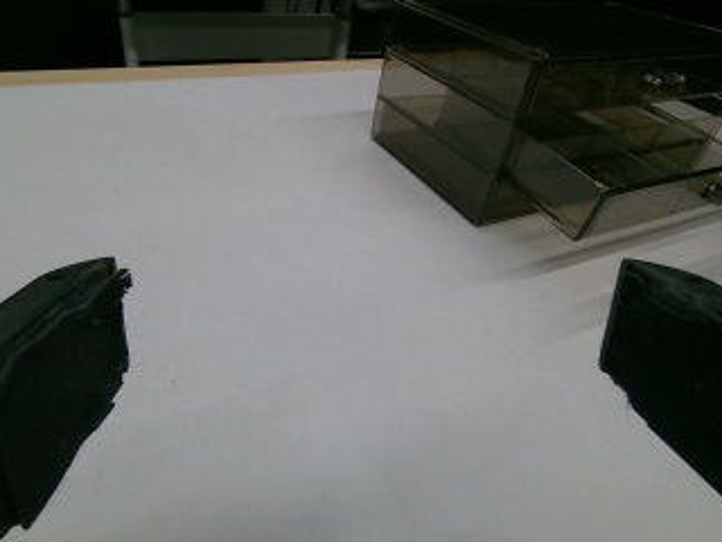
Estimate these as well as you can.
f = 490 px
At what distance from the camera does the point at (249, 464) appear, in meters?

0.169 m

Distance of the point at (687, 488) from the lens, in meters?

0.194 m

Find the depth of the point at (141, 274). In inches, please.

9.1 in

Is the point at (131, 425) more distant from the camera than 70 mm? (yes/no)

yes

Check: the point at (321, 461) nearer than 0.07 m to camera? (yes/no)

no

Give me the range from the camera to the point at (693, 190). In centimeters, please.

28.6 cm

